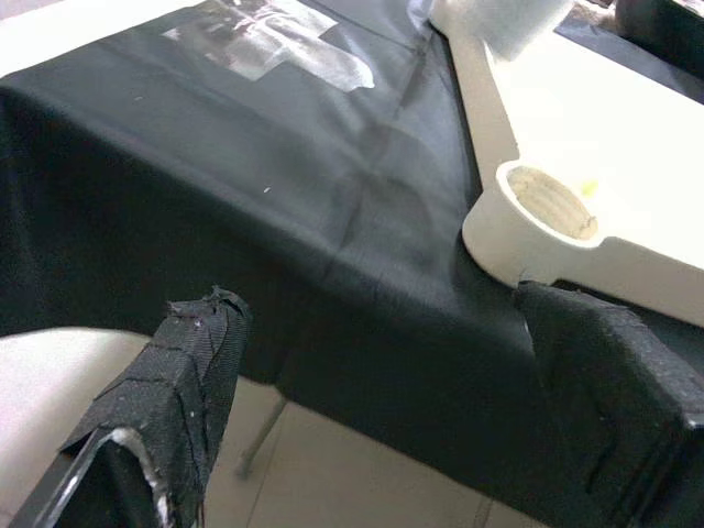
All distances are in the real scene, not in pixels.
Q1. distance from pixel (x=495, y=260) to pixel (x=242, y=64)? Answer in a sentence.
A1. It's about 7.3 in.

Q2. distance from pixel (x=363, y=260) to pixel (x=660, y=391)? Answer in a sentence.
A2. It's about 5.6 in.

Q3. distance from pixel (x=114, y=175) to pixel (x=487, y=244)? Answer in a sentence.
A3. It's about 6.7 in.

